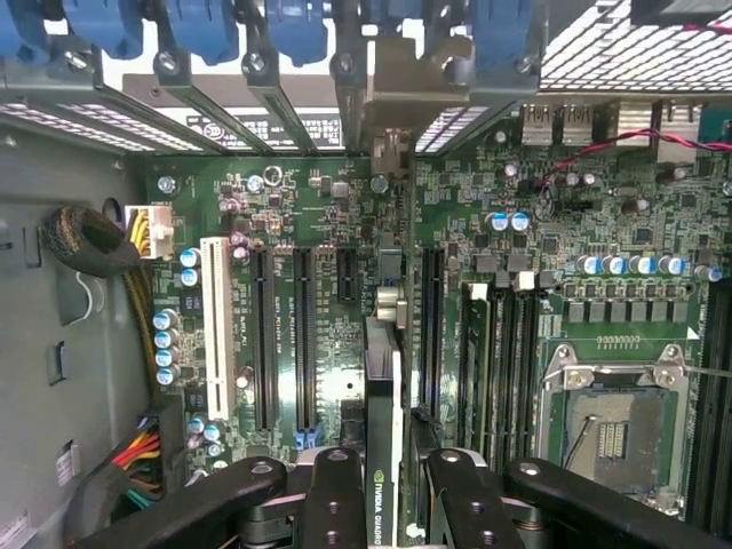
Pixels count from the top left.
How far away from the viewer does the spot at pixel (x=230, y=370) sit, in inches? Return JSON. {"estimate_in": 8.6}
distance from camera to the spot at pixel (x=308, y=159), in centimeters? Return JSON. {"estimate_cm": 21.2}
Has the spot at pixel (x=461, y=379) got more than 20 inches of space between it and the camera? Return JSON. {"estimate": false}
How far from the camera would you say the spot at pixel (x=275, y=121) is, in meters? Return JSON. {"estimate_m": 0.146}
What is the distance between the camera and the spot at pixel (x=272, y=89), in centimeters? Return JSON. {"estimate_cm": 10.8}
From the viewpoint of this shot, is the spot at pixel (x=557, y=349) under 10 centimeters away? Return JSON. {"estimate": false}
